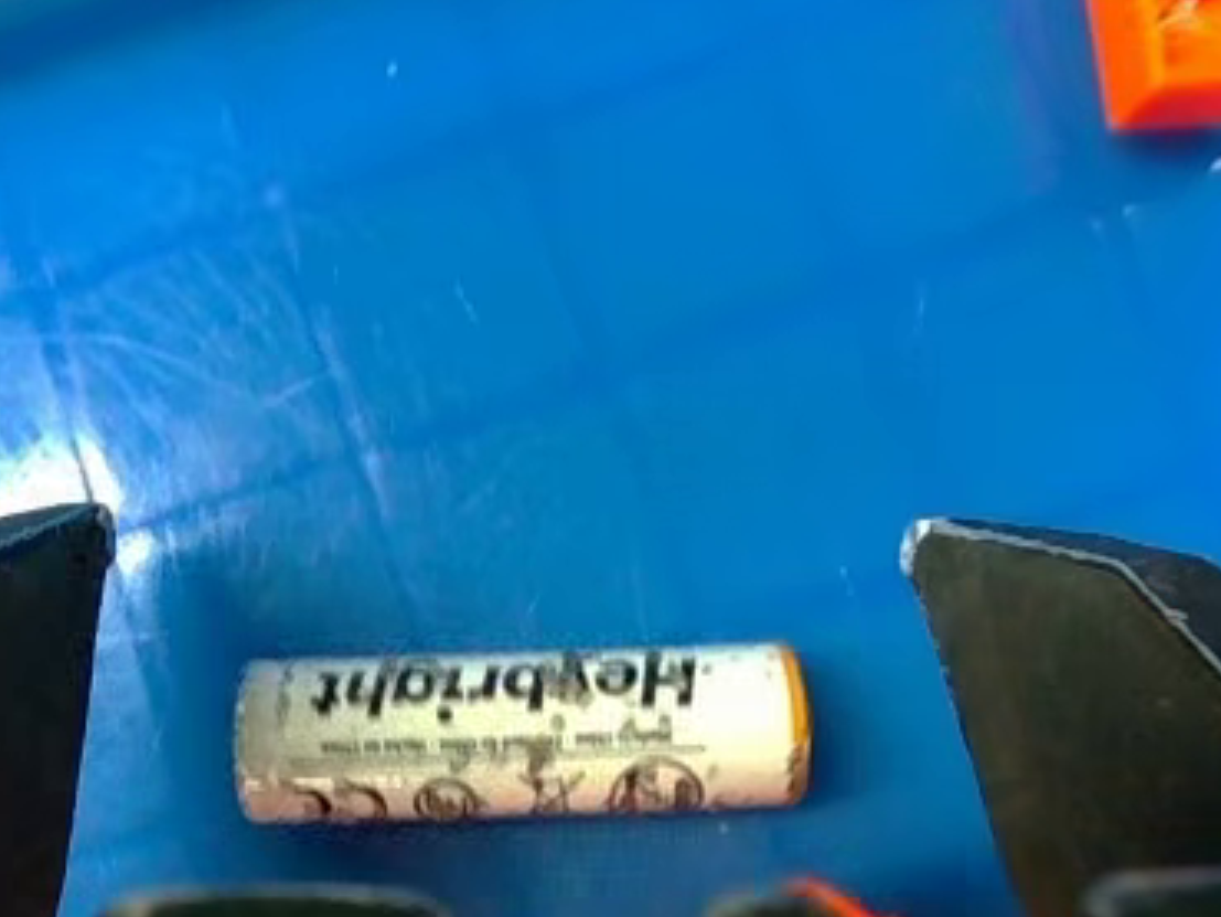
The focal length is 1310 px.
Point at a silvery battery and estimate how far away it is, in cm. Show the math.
Pixel: (521, 736)
Edge pixels: (232, 745), (811, 724)
Apparent size = √((811 - 232)² + (745 - 724)²) = 579 px
True size ≈ 4.6 cm
Depth = focal length · true size / apparent size = 1310 · 4.6 / 579 = 10.4 cm
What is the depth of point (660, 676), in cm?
10.3
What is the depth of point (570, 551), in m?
0.116
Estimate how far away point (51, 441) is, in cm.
12.0
